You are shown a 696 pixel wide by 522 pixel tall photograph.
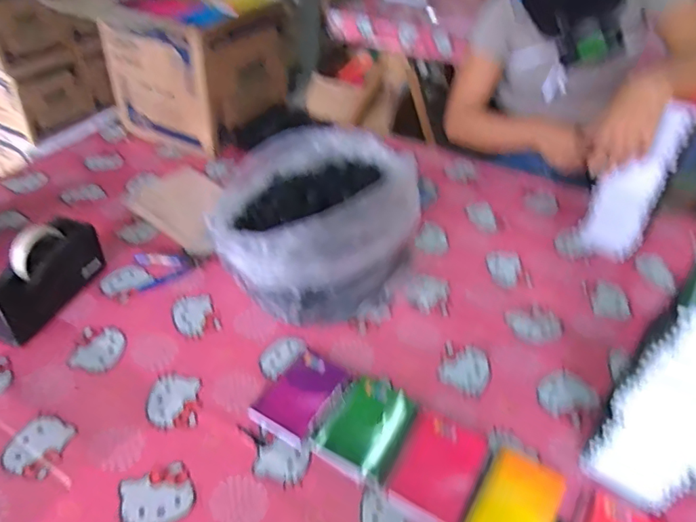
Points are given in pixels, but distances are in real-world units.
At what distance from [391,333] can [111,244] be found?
1.741 ft

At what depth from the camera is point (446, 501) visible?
613 millimetres

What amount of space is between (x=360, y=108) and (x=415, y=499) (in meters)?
2.349

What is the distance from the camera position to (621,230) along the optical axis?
0.998 m

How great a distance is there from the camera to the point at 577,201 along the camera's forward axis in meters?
1.133

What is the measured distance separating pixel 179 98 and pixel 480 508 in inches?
39.18

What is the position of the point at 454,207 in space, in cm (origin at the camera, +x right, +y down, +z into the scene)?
(22.7, -11.5, 113.8)

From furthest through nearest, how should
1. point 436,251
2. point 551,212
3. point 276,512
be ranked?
point 551,212 → point 436,251 → point 276,512

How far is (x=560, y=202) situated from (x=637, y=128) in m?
0.280

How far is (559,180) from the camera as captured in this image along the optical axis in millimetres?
1202

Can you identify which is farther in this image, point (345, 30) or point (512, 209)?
point (345, 30)

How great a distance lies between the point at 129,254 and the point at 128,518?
1.583 feet

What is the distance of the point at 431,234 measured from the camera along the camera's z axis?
3.425 ft

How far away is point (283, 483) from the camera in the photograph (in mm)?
625

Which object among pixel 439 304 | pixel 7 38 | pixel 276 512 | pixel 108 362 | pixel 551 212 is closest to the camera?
pixel 276 512

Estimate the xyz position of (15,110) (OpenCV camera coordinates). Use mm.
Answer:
(-1410, -637, 2168)

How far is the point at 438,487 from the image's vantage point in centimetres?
62.5

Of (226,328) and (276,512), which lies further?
(226,328)

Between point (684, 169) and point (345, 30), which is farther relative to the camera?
point (345, 30)

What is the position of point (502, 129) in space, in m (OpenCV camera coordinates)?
(0.362, -0.308, 1.254)

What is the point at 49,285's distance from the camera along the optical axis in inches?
31.57

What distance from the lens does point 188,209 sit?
3.694 ft

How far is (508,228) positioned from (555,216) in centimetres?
10.9
